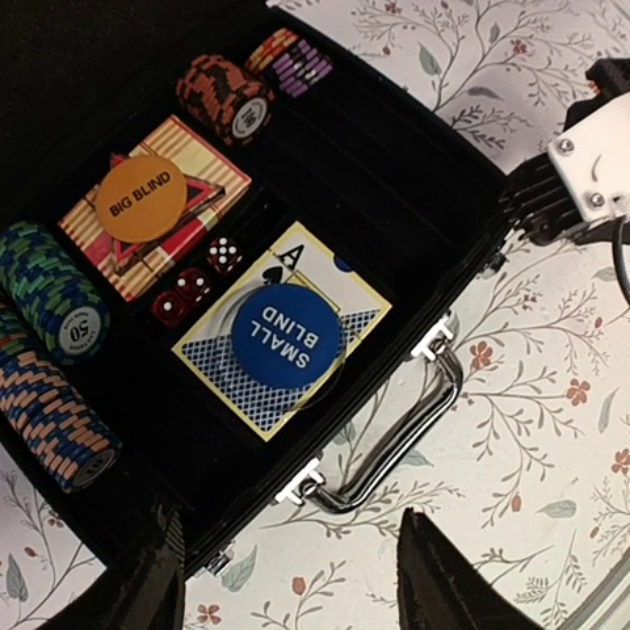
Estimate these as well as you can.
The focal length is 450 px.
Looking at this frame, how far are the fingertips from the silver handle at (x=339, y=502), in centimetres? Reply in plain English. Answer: Distance from the claw tips to the silver handle at (x=339, y=502) is estimated at 12.4 cm.
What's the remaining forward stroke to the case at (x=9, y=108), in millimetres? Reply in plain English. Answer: Along where the gripper points, the separation between its tips and the case at (x=9, y=108) is 151 mm.
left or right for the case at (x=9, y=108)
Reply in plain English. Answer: The lateral correction needed for the case at (x=9, y=108) is to the left.
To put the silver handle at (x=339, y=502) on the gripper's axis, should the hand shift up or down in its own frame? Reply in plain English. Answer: To aim directly at the silver handle at (x=339, y=502), the end effector must shift, in its own frame, down.
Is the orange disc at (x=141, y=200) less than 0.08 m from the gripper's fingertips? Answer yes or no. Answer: No.
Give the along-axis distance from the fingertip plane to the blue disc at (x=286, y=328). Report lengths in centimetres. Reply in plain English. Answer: The remaining forward travel before the fingers are even with the blue disc at (x=286, y=328) is 11.4 cm.
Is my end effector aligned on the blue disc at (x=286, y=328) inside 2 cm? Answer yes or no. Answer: Yes.
